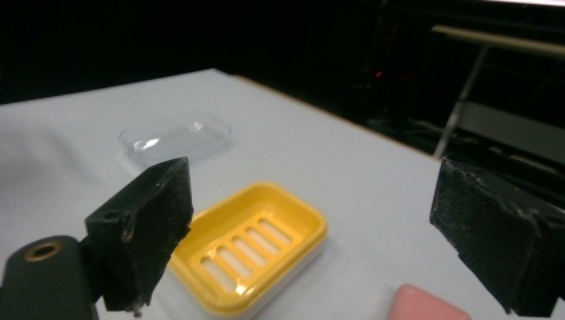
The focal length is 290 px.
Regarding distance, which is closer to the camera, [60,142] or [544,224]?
[544,224]

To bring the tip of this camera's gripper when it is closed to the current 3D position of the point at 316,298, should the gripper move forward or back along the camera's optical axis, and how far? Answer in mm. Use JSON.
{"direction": "forward", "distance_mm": 129}

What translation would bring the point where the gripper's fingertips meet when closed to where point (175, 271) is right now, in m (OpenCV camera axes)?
(-0.089, 0.078, 0.105)

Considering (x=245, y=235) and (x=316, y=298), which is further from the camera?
(x=245, y=235)

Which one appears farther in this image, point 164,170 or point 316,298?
point 316,298

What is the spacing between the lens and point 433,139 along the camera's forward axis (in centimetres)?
141.1

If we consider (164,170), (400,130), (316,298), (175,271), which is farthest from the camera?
(400,130)

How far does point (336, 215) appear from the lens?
32.8 cm

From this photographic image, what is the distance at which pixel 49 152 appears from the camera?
377mm

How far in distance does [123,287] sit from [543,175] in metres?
1.556

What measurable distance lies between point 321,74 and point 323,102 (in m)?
0.160

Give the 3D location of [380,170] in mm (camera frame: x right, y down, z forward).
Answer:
(141, 15, 415)

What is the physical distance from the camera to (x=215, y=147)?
42.7 cm

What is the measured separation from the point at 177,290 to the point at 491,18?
1.258m

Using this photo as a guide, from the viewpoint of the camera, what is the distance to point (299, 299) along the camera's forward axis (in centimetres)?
23.8

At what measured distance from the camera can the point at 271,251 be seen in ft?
0.873

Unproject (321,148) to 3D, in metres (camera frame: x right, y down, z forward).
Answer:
(0.062, -0.017, 0.451)

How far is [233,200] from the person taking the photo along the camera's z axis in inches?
11.10

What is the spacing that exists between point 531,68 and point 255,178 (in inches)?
49.14

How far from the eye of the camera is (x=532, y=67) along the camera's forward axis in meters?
1.072

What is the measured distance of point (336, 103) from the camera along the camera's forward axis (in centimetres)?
163.5

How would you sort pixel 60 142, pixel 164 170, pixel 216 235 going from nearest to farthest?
pixel 164 170 < pixel 216 235 < pixel 60 142

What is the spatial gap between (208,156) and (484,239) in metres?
0.366

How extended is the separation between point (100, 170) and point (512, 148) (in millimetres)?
1469

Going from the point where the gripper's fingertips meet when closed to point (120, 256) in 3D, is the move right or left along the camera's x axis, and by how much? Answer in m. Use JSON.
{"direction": "left", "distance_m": 0.043}

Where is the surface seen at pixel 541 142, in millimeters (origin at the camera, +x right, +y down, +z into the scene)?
(973, -66, 1078)

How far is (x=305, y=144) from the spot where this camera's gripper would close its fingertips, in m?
0.347
